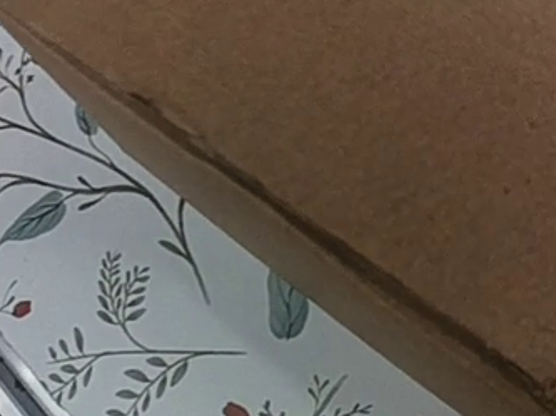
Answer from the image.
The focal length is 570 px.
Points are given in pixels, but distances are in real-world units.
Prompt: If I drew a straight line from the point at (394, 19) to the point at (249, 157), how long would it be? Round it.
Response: 3cm.

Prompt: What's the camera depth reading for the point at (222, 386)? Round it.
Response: 16cm.

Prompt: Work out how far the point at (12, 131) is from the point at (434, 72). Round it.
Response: 20cm.

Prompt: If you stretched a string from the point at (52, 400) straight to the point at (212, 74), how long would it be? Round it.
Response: 14cm.

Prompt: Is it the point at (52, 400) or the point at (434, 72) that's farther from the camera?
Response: The point at (52, 400).

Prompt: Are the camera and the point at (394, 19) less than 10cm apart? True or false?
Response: True.

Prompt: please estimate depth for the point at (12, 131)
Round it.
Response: 22cm.

